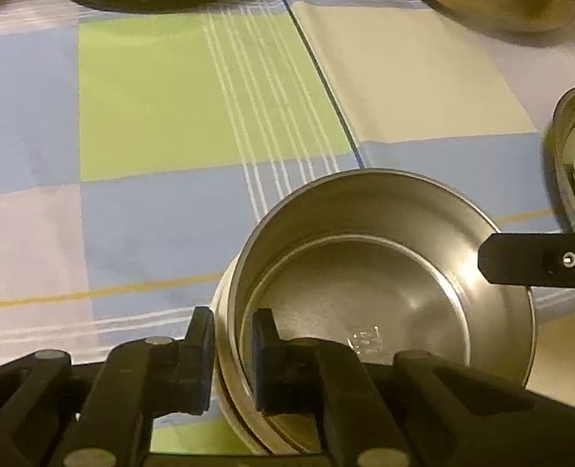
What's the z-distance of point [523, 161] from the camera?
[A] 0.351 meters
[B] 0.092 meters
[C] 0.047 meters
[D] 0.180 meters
A
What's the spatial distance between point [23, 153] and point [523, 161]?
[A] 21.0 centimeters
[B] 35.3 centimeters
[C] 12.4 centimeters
B
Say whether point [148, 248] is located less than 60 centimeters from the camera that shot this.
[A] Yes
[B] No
A
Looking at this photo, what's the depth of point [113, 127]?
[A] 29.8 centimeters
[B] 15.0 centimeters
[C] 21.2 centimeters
A
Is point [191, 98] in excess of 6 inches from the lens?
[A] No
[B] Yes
B
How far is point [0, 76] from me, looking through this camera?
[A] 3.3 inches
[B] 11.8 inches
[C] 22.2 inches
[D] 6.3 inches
B
